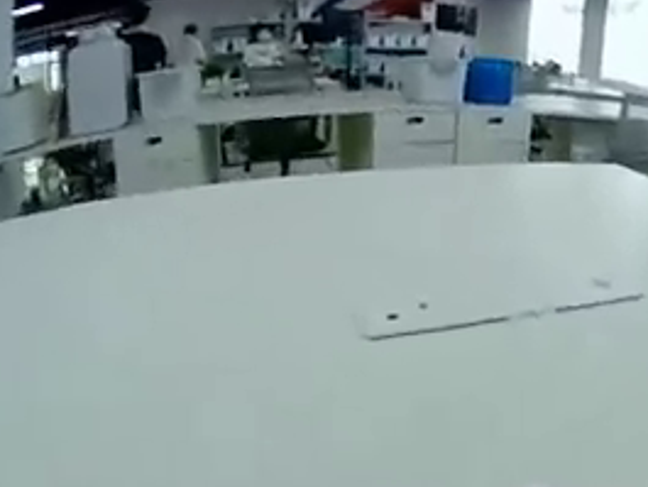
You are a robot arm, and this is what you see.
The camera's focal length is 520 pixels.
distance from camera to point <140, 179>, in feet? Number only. 7.2
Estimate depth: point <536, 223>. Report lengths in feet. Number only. 2.2
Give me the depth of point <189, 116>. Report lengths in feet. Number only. 7.3
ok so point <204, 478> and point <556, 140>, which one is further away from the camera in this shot point <556, 140>
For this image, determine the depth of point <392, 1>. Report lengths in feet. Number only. 22.0
